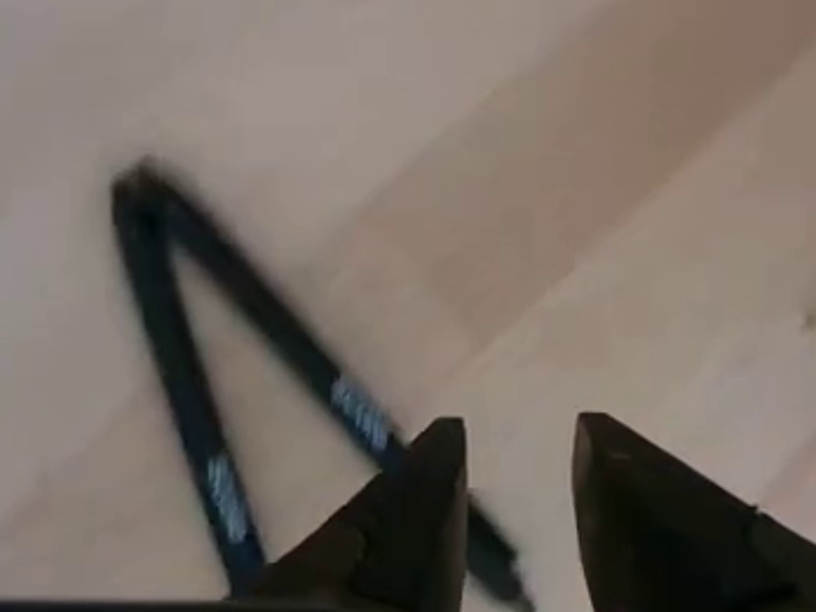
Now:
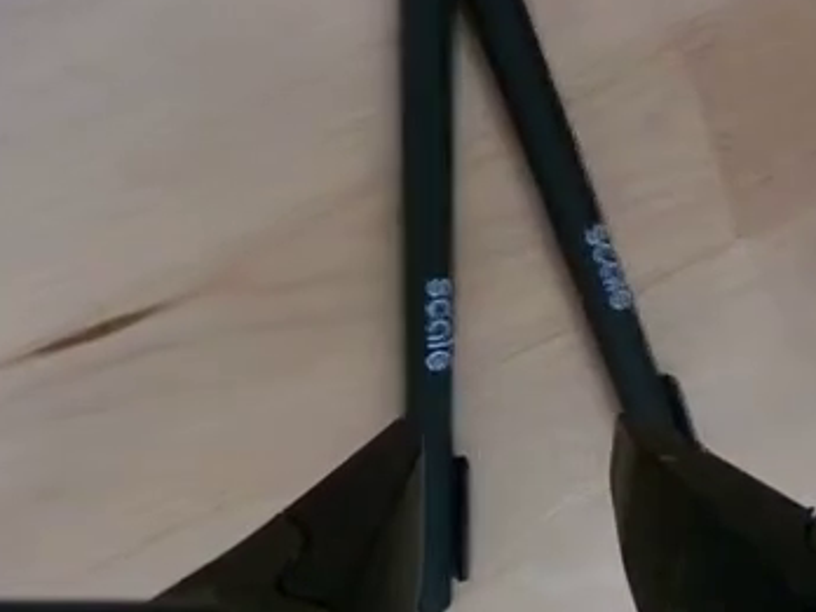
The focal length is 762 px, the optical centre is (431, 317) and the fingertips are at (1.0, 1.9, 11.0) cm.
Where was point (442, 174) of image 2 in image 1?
[191, 378]
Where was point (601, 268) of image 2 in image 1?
[355, 417]
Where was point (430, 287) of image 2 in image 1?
[211, 463]
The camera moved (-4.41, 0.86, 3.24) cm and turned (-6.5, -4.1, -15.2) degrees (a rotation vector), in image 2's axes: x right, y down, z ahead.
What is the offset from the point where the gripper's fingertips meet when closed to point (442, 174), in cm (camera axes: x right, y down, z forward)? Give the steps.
Match in image 1: (191, 378)
Lens distortion: small
Without the rotation = (191, 378) rotated by (6.5, 4.1, 15.2) degrees = (253, 235)
Parallax in x = 253 − 442 = -189 px
Pixels from centre = 253 − 431 = -178 px
Depth = (focal length × move right − pixels from centre × move ahead) / parallax = (762 × (-4.41) − (-178) × 3.24) / (-189) = (-3360.42 − (-576.72)) / (-189) = -2783.7 / (-189) = 14.7 cm
Right of the camera = (x − centre x) × depth / focal length = (442 − 431) × 14.7 / 762 = 0.2 cm
Down from the camera = (y − centre y) × depth / focal length = (174 − 317) × 14.7 / 762 = -2.8 cm
From the fingertips = (right, down, depth) − fingertips = (0.2, -2.8, 14.7) − (1.0, 1.9, 11.0) = (-0.8, -4.7, 3.7) cm
Would the fingertips close on that exact spot? no
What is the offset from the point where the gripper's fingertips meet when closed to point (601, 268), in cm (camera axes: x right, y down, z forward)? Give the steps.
Match in image 1: (355, 417)
Lens distortion: small
Without the rotation = (355, 417) rotated by (6.5, 4.1, 15.2) degrees = (398, 315)
Parallax in x = 398 − 601 = -203 px
Pixels from centre = 398 − 431 = -33 px
Depth = (focal length × move right − pixels from centre × move ahead) / parallax = (762 × (-4.41) − (-33) × 3.24) / (-203) = (-3360.42 − (-106.92)) / (-203) = -3253.5 / (-203) = 16.0 cm
Right of the camera = (x − centre x) × depth / focal length = (601 − 431) × 16.0 / 762 = 3.6 cm
Down from the camera = (y − centre y) × depth / focal length = (268 − 317) × 16.0 / 762 = -1.0 cm
From the fingertips = (right, down, depth) − fingertips = (3.6, -1.0, 16.0) − (1.0, 1.9, 11.0) = (2.6, -2.9, 5.0) cm
Would the fingertips close on that exact spot? no
